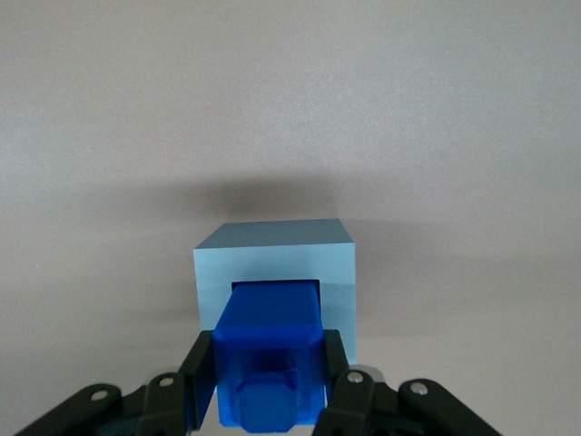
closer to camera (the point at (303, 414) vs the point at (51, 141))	The point at (303, 414).
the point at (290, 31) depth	25 cm.
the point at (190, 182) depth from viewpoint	27 cm.
